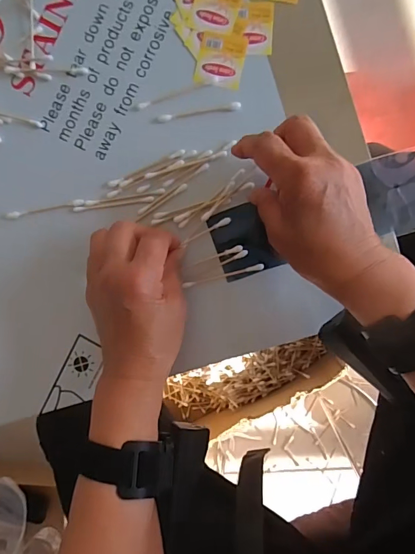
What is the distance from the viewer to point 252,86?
1.112 ft

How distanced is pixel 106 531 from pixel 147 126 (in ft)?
1.006

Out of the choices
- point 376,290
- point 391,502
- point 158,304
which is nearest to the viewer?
point 376,290

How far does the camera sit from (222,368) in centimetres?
73.3

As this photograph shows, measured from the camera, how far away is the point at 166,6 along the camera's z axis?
34.3cm

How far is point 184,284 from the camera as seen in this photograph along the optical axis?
34.8 cm

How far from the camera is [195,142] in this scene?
342 millimetres

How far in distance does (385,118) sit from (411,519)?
0.697 m

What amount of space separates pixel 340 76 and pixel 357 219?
0.150 metres

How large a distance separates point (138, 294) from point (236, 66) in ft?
0.703

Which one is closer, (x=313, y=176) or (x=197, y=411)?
(x=313, y=176)

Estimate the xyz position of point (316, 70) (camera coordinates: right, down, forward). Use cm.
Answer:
(9.2, -17.5, 33.8)

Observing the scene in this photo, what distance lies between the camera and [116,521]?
25.5 cm

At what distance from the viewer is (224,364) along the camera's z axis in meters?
0.729

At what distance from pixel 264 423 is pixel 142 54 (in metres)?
0.688

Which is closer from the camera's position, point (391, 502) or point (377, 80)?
point (391, 502)

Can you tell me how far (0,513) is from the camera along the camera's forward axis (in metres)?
0.822

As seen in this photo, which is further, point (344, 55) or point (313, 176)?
point (344, 55)

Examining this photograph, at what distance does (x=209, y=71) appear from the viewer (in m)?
0.341

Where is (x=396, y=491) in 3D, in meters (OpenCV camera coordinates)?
(0.152, 0.172, 0.320)

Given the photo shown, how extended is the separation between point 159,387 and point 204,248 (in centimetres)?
12.3

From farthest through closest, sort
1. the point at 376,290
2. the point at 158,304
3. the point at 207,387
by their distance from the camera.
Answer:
the point at 207,387 → the point at 158,304 → the point at 376,290

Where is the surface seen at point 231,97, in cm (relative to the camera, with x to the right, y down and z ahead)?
(2.1, -15.4, 34.0)
